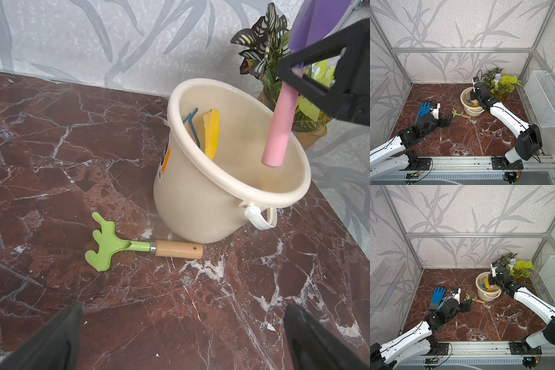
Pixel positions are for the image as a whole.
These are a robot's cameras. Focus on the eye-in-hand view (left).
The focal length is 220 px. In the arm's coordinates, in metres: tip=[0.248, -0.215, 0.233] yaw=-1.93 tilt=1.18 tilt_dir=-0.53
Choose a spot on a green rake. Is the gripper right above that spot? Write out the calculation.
Green rake: pixel (114, 245)
Where the gripper would land: (108, 356)
Offset right in the picture ≈ -0.019 m (measured in the arm's xy plane; from this camera angle, the point appears right of the landing spot)
Offset up in the picture ≈ 0.124 m
Picture right, in the arm's axes = (cos(yaw), sin(yaw)) = (cos(-1.93), sin(-1.93)) = (-0.352, -0.936)
Picture up, in the arm's axes = (-sin(yaw), cos(yaw)) = (0.936, -0.352)
Move = offset right × picture right + offset up × picture up = -0.019 × (-0.352, -0.936) + 0.124 × (0.936, -0.352) = (0.123, -0.026) m
New position = tip + move = (0.248, -0.215) + (0.123, -0.026) = (0.371, -0.241) m
Length of the move = √(0.123² + (-0.026)²) = 0.126 m
Lined up (within 0.02 m)? 0.126 ≥ 0.02, so no
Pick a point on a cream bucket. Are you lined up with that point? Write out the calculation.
Cream bucket: pixel (191, 208)
Where the gripper would land: (108, 356)
Offset right in the picture ≈ 0.067 m
Offset up in the picture ≈ 0.153 m
Picture right, in the arm's axes = (cos(yaw), sin(yaw)) = (cos(-1.93), sin(-1.93)) = (-0.352, -0.936)
Picture up, in the arm's axes = (-sin(yaw), cos(yaw)) = (0.936, -0.352)
Move = offset right × picture right + offset up × picture up = 0.067 × (-0.352, -0.936) + 0.153 × (0.936, -0.352) = (0.120, -0.117) m
New position = tip + move = (0.248, -0.215) + (0.120, -0.117) = (0.368, -0.332) m
Length of the move = √(0.120² + (-0.117)²) = 0.168 m
Lined up (within 0.02 m)? 0.168 ≥ 0.02, so no
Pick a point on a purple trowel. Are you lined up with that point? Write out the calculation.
Purple trowel: pixel (278, 130)
Where the gripper would land: (108, 356)
Offset right in the picture ≈ 0.124 m
Offset up in the picture ≈ 0.191 m
Picture right, in the arm's axes = (cos(yaw), sin(yaw)) = (cos(-1.93), sin(-1.93)) = (-0.352, -0.936)
Picture up, in the arm's axes = (-sin(yaw), cos(yaw)) = (0.936, -0.352)
Move = offset right × picture right + offset up × picture up = 0.124 × (-0.352, -0.936) + 0.191 × (0.936, -0.352) = (0.135, -0.183) m
New position = tip + move = (0.248, -0.215) + (0.135, -0.183) = (0.383, -0.398) m
Length of the move = √(0.135² + (-0.183)²) = 0.227 m
Lined up (within 0.02 m)? 0.227 ≥ 0.02, so no
